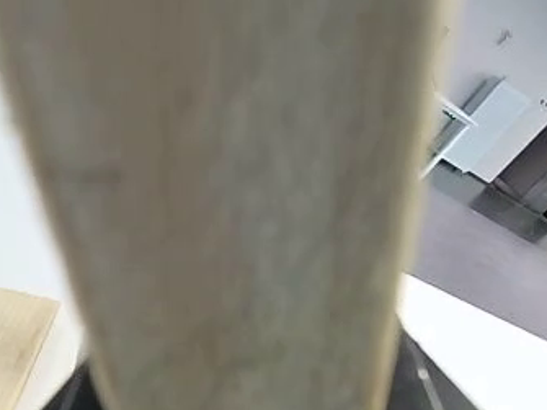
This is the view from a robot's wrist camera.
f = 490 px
[request] What's the distance from my viewpoint to the point at (110, 160)?
[reply] From the viewpoint of this photo, the point at (110, 160) is 0.042m away.
[request] Depth estimate for the point at (363, 31), please.
[reply] From where the picture was taken, the point at (363, 31) is about 0.042m away.
[request] Compute the depth of the point at (273, 190) in camera coordinates.
[reply] From the viewpoint of this photo, the point at (273, 190) is 0.045m away.
[request] At what distance from the camera does the point at (281, 136) appear?
[reply] The depth of the point at (281, 136) is 0.043m.
[request] From where this photo was taken, how far away is the point at (247, 195)?
[reply] The point at (247, 195) is at a depth of 0.045m.
[request] Estimate how far the point at (281, 136) lies from the point at (110, 160) in the physical scene.
[reply] As the crow flies, the point at (110, 160) to the point at (281, 136) is 0.015m.
[request] I'd like to know the distance between the point at (363, 31) and the point at (247, 195).
[reply] From the point at (363, 31) to the point at (247, 195) it is 0.016m.
[request] Distance from camera to the point at (440, 394): does it exceed 0.05m?
[reply] Yes.
